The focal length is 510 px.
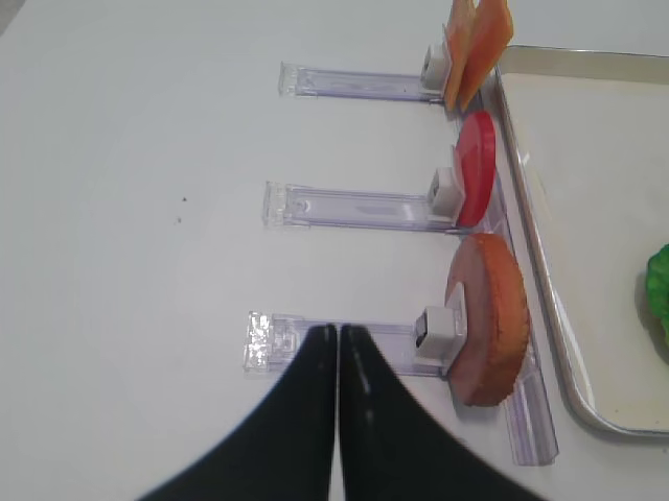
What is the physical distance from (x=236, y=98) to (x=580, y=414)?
1.181ft

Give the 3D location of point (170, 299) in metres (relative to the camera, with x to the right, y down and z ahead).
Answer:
(-0.112, 0.049, 0.348)

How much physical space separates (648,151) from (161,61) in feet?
1.425

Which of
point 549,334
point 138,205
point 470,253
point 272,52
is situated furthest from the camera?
point 272,52

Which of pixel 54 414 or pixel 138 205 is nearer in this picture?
pixel 54 414

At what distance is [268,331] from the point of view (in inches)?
13.12

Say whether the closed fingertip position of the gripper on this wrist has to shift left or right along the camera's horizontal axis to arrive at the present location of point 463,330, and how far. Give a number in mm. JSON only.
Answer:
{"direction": "right", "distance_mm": 68}

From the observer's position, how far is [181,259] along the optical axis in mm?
365

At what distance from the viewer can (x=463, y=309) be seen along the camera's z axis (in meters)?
0.281

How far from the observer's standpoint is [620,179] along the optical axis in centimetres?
39.9

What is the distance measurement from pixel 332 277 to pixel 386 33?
29.0 cm

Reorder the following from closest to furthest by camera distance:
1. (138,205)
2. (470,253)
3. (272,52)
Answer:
(470,253) → (138,205) → (272,52)

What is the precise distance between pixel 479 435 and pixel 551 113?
0.285 metres

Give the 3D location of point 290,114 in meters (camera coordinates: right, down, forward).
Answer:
(-0.040, -0.099, 0.450)

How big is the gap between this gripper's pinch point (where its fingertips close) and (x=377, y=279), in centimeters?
23.5

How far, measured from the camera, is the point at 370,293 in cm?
34.8

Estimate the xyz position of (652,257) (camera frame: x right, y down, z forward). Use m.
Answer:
(0.205, 0.020, 0.333)

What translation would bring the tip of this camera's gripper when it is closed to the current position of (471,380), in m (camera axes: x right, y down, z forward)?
(0.069, 0.051, 0.144)

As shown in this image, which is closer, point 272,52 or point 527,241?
point 527,241

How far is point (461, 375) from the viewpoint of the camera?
283mm

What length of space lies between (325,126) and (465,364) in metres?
0.243

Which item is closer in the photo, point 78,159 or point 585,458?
point 585,458

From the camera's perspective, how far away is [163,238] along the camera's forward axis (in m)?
0.376

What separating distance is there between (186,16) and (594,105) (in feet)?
1.320

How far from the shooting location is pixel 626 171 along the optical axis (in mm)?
403

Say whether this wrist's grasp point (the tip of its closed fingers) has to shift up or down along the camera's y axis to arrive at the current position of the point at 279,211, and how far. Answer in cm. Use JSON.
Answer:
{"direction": "up", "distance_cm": 4.0}

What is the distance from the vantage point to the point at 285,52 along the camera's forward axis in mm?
498
